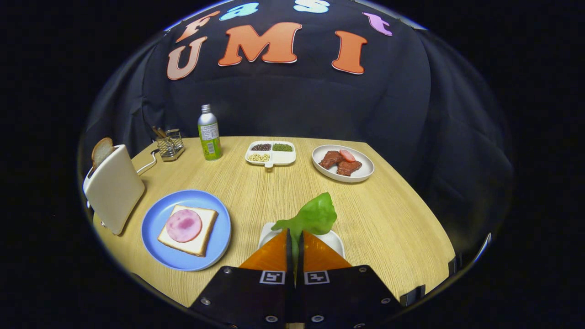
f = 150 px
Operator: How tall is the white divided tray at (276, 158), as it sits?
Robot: 19 millimeters
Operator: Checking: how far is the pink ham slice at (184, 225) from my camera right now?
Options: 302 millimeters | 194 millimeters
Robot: 194 millimeters
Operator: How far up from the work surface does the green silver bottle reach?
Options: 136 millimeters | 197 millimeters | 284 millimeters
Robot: 197 millimeters
